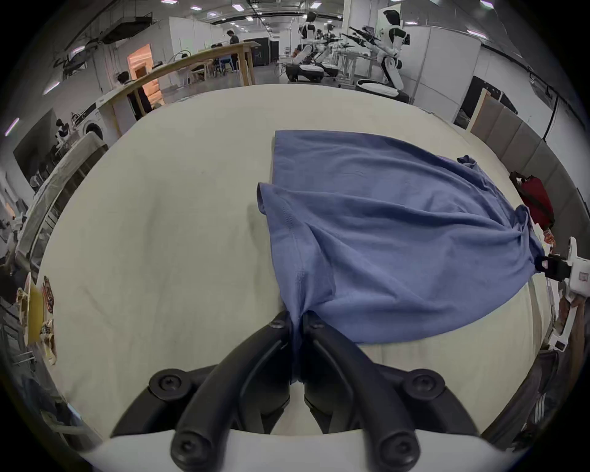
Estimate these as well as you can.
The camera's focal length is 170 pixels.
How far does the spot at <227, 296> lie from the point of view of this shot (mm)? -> 142mm.
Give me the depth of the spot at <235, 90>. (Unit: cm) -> 56.4cm.
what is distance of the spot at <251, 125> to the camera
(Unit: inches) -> 12.4in.
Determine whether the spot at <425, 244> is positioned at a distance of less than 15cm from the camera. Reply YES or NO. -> NO.
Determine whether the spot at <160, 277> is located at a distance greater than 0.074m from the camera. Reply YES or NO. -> YES.
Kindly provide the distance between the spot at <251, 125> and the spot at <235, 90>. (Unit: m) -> 0.504m.
